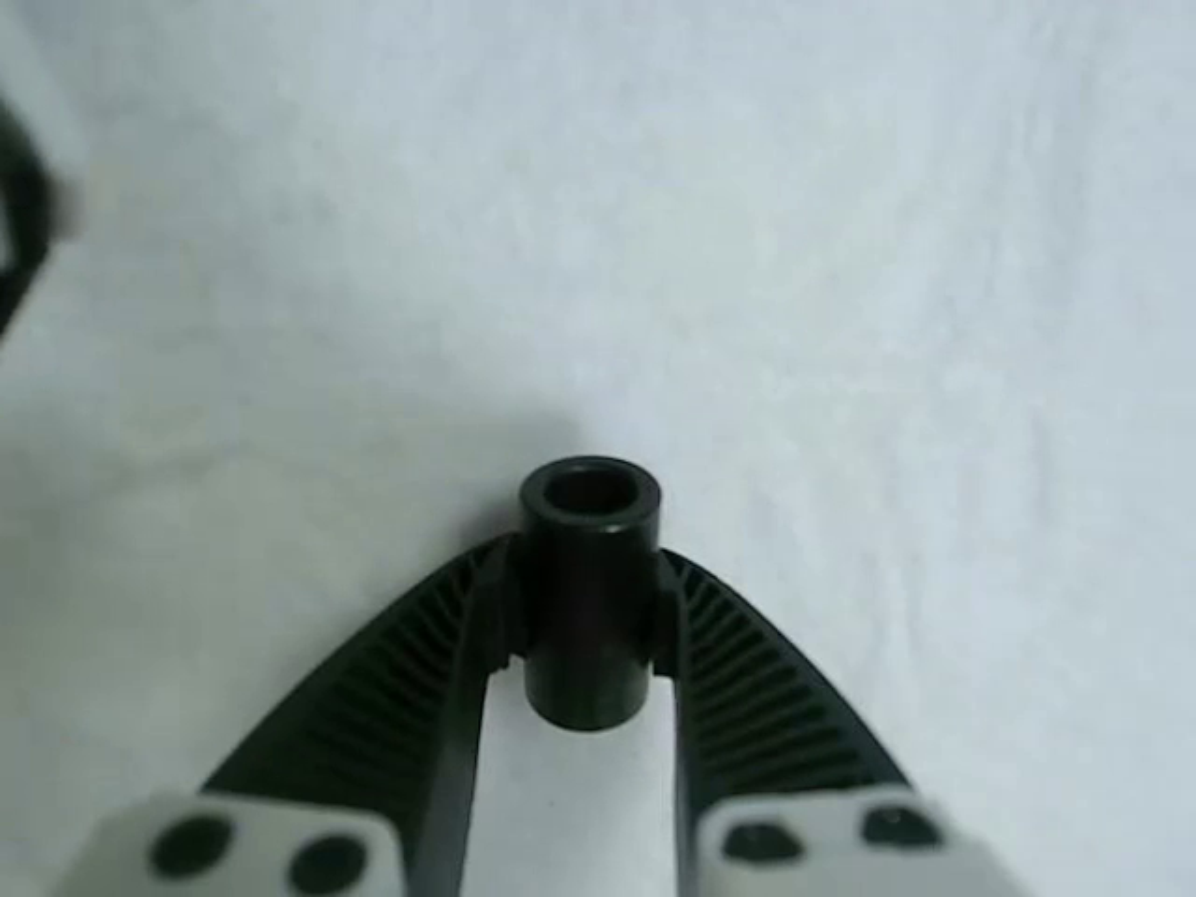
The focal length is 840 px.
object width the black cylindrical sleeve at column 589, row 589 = 1.8 cm
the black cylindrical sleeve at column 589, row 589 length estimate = 4.0 cm
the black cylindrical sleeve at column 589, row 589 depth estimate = 11.2 cm
